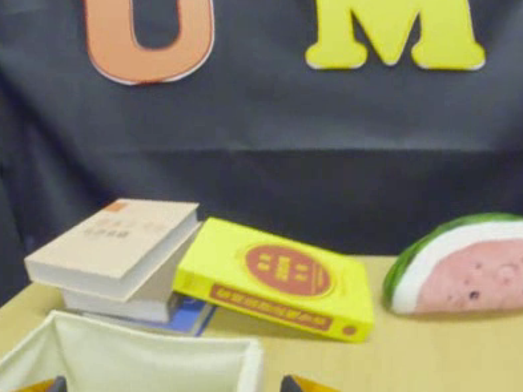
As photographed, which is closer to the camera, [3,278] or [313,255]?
[313,255]

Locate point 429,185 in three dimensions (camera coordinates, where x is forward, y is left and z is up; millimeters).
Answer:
(823, -343, 24)

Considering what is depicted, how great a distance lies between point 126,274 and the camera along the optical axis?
0.512 metres

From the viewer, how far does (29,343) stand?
0.312 meters

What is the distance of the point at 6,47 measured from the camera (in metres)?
0.818

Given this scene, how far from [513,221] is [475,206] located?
0.278 meters

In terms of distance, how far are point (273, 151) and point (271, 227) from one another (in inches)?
7.20

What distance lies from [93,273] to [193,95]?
491 millimetres

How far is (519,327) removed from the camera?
508 mm

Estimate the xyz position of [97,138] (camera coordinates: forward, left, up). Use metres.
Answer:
(0.893, 0.358, 0.147)

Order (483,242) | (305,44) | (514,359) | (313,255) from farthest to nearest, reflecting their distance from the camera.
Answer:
(305,44) > (313,255) > (483,242) > (514,359)

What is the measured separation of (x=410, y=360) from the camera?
481mm

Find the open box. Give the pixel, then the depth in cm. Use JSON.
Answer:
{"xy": [173, 376], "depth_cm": 33.5}

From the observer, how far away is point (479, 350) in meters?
0.478

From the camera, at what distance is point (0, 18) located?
79.3 cm

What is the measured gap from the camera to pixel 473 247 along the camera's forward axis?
540 mm

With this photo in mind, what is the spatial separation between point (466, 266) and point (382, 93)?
41.9cm
